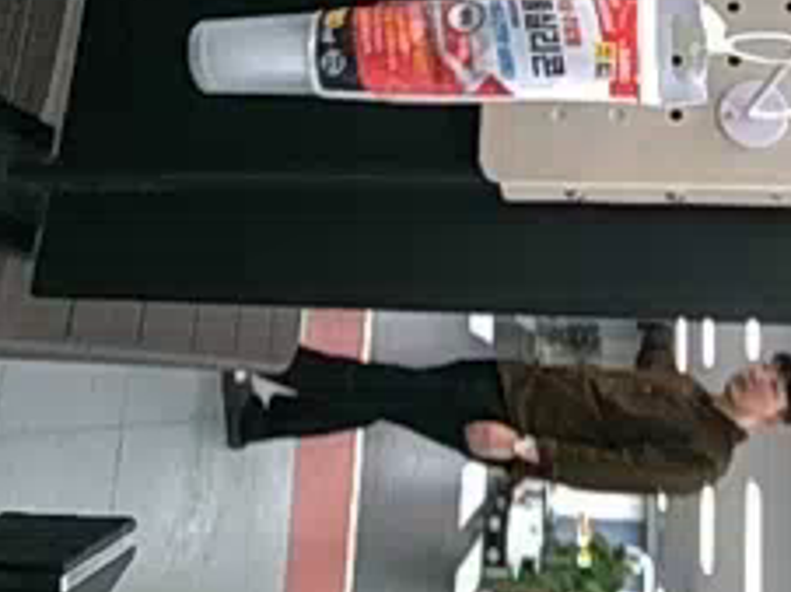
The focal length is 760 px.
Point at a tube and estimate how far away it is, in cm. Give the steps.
Position in the image: (593, 50)
Opposite edges: (190, 45), (705, 45)
Span in the image = 705 − 190 = 515 px
Actual span ≈ 19.9 cm
Distance from the camera = focal length × actual span / span in the image = 760 × 19.9 / 515 = 29.4 cm
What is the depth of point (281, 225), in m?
0.425
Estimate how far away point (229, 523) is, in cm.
235.3
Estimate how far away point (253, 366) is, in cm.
77.8
